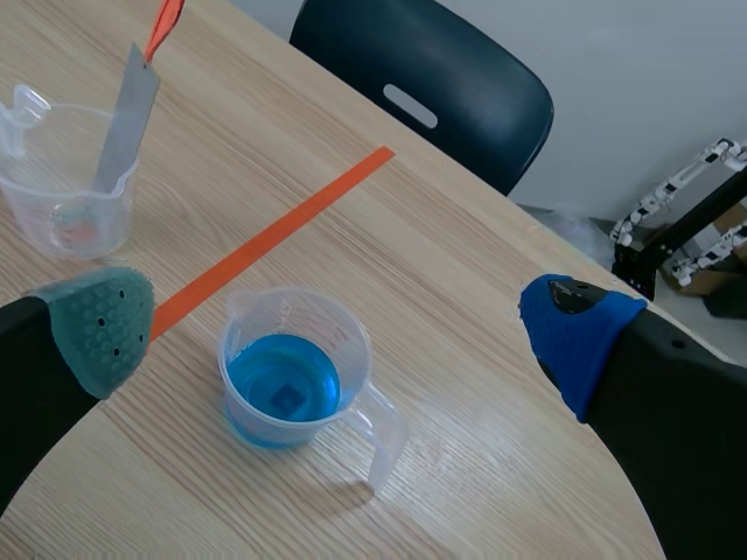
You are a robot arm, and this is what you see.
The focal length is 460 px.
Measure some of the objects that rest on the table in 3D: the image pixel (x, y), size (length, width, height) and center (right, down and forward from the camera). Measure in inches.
- clear plastic measuring cup: [319, 319], [5.1, 3.6, 3.3], [-2.0, 3.2, 11.9] in

